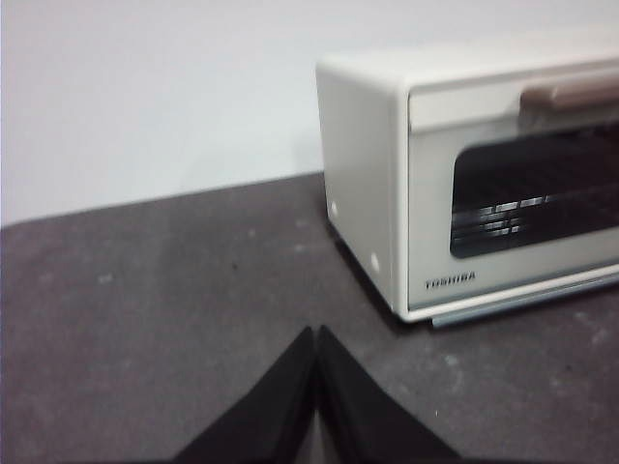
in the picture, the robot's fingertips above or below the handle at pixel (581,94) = below
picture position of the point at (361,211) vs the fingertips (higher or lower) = higher
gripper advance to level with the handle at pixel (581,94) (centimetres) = 16.1
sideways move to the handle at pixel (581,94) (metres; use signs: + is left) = -0.152
